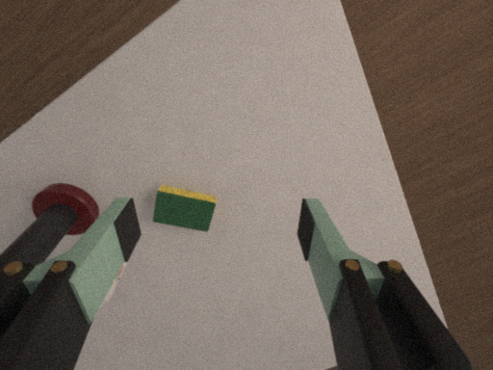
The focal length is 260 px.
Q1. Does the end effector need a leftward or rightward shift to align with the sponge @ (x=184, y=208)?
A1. left

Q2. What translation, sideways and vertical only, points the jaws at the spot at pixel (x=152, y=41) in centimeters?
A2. left: 9.1; up: 8.2

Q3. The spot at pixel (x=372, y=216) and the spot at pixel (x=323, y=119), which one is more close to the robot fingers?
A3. spot at pixel (x=323, y=119)

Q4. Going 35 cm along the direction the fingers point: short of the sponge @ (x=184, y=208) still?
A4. nope

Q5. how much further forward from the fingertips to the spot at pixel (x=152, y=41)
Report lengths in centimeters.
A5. 23.8

